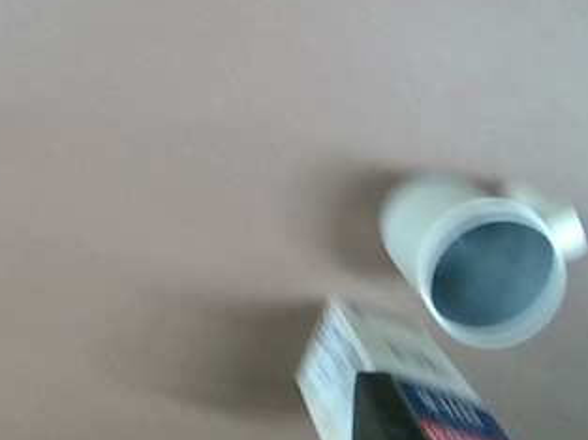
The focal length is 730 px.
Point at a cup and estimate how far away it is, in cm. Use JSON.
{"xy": [483, 254], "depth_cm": 51.3}
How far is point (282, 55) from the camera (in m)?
0.50
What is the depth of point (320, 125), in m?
0.51
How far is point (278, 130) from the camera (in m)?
0.51
